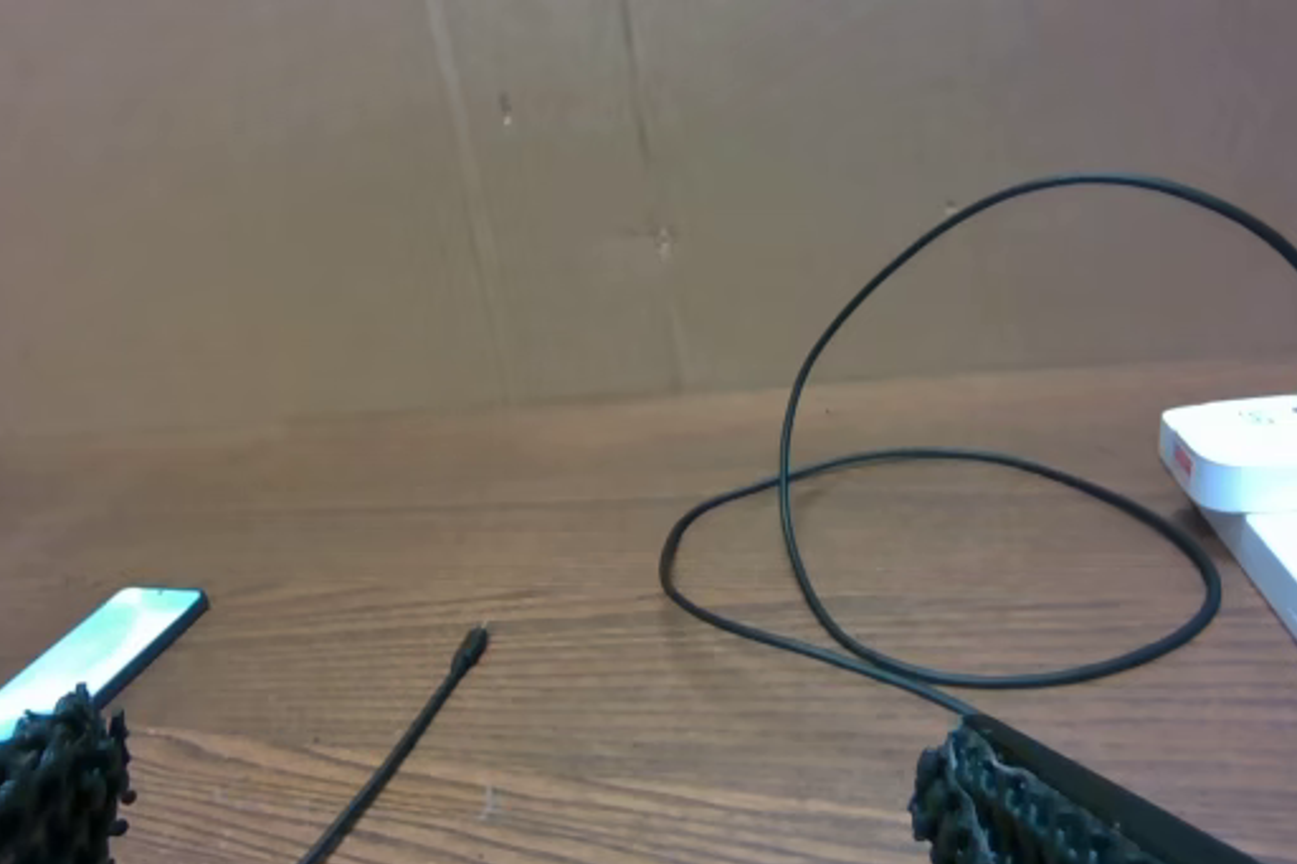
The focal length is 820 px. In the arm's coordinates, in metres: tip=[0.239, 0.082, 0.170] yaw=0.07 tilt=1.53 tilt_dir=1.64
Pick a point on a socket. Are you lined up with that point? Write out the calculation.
Socket: at (1275, 470)
Going straight down, the gripper lands: below the image
Gap right in the image ≈ 0.272 m
Gap up in the image ≈ 0.224 m
Image right, in the arm's axes = (cos(yaw), sin(yaw)) = (cos(0.07), sin(0.07)) = (0.998, 0.070)
Image up, in the arm's axes = (-sin(yaw), cos(yaw)) = (-0.070, 0.998)
Move = gap right × image right + gap up × image up = 0.272 × (0.998, 0.070) + 0.224 × (-0.070, 0.998) = (0.256, 0.243) m
Goal = tip + move = (0.239, 0.082) + (0.256, 0.243) = (0.495, 0.325) m
Distance to move = √(0.256² + 0.243²) = 0.353 m
Lined up (within 0.02 m)? 0.353 ≥ 0.02, so no
